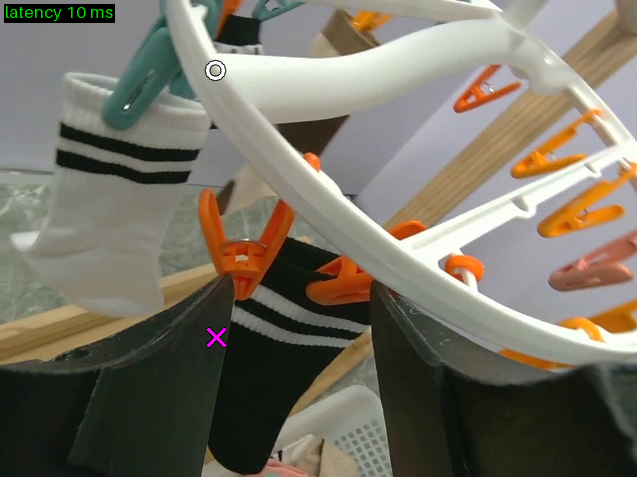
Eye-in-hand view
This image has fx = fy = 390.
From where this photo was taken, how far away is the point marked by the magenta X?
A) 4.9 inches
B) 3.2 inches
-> A
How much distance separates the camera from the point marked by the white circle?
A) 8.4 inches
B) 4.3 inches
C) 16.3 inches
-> B
